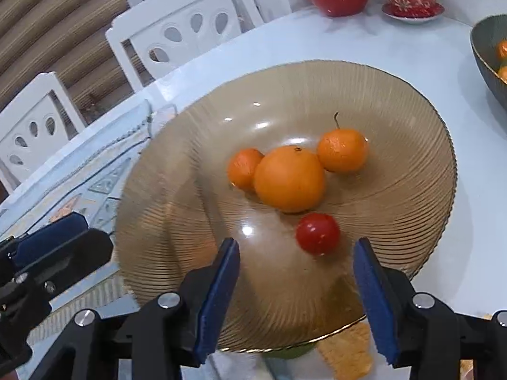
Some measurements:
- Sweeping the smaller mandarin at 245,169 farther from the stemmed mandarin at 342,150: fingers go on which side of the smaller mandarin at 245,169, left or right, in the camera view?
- right
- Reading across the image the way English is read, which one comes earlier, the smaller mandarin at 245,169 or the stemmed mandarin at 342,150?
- the smaller mandarin
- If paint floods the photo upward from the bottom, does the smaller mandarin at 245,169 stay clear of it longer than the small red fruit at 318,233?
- yes
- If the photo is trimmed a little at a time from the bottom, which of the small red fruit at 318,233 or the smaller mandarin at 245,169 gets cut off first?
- the small red fruit
